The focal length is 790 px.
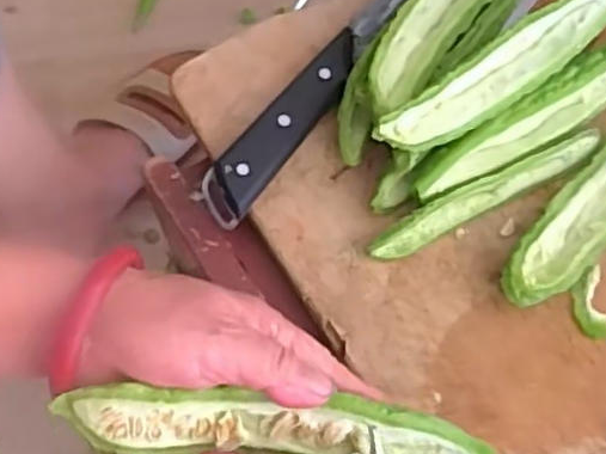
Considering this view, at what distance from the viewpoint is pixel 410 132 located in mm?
428

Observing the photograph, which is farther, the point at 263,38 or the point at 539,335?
the point at 263,38

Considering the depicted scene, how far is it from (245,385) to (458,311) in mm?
171

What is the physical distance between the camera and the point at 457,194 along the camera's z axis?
0.46 meters

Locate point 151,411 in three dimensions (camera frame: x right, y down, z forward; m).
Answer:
(-0.062, 0.075, 0.321)

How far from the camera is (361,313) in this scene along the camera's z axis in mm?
449

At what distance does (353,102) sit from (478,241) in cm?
11.0

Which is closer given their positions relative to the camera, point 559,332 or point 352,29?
point 559,332

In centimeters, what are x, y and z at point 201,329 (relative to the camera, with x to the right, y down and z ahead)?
(-4.1, 4.1, 31.7)

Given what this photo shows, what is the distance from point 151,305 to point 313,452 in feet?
0.33

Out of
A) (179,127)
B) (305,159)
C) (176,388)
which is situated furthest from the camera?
(179,127)

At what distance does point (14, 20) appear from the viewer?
0.78 m

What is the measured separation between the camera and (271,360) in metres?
0.32

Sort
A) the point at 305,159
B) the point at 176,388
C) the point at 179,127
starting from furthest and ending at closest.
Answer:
the point at 179,127
the point at 305,159
the point at 176,388

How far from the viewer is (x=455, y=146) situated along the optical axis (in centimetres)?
44.4

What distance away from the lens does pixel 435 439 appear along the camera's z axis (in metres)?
0.35

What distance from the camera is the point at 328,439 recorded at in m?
0.35

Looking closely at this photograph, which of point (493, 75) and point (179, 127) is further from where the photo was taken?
point (179, 127)

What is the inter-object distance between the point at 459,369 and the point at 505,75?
16.4 cm

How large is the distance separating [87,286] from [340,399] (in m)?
0.12

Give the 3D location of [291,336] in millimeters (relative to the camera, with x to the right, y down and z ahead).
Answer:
(-5, 48, 345)

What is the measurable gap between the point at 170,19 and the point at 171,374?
0.55 m

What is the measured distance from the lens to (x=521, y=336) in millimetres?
449
